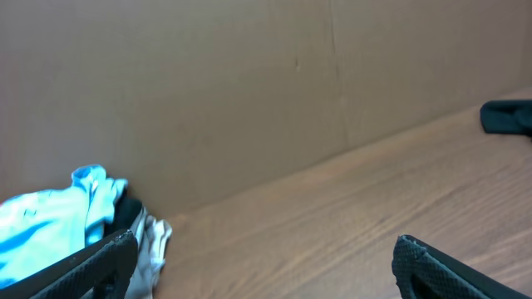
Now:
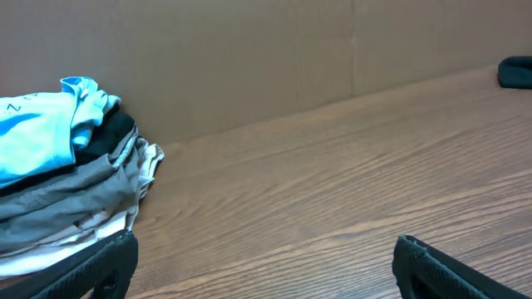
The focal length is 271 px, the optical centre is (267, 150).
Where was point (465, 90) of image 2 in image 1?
[452, 137]
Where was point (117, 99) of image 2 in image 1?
[125, 183]
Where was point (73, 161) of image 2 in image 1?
hidden
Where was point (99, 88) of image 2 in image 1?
[107, 175]
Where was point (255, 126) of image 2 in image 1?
[257, 190]
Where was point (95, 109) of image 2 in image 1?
[106, 204]
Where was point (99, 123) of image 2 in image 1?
[111, 220]
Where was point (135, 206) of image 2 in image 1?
[149, 295]
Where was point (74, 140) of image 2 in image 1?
[88, 241]
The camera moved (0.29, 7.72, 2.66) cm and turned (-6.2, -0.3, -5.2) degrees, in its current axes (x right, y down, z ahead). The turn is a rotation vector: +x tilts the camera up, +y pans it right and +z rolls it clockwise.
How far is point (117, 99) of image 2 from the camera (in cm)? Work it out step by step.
In image 1: (125, 183)
Lens distortion: small
With the camera's turn undone = (125, 183) rotated by (6.2, 0.3, 5.2) degrees = (126, 141)
Shift in y = 141 - 99 = 42 px
Pixels from centre = 141 - 150 = -9 px
Depth = (focal length · move down - pixels from centre · move ahead) / shift = (271 · 7.72 - (-9) · 2.66) / 42 = (2092.12 - (-23.94)) / 42 = 2116.06 / 42 = 50.4 cm
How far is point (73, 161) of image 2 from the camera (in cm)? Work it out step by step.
In image 1: hidden, so can't triangulate
Estimated depth ≈ 34.1 cm
